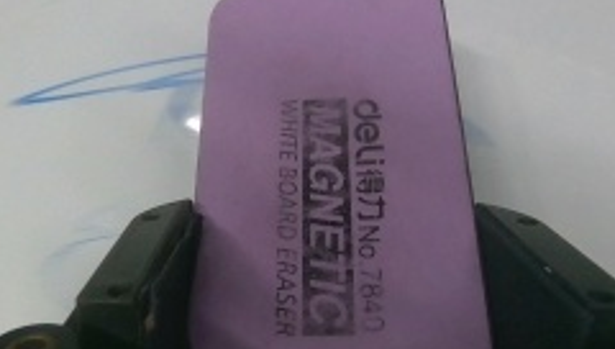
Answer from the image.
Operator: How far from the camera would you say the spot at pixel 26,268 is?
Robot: 13 centimeters
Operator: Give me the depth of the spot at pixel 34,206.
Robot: 14 centimeters
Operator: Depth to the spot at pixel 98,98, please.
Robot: 15 centimeters
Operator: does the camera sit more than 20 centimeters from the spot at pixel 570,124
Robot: nope
